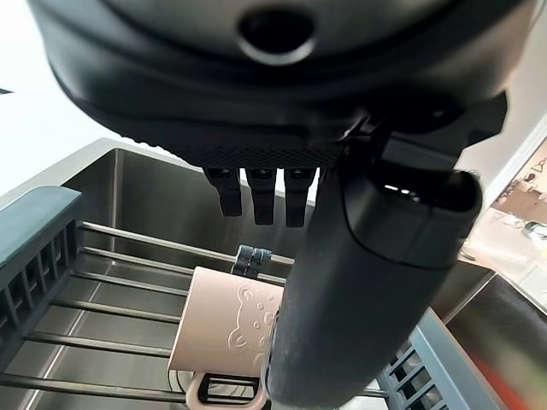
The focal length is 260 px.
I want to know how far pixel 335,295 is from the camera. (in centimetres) 7.1
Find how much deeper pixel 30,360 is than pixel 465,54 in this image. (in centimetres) 13.1
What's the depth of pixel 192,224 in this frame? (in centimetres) 40.2
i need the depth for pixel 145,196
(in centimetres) 37.1
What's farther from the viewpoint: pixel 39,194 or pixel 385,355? pixel 39,194
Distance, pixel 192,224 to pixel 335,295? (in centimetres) 36.7
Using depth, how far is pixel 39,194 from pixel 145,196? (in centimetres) 18.5
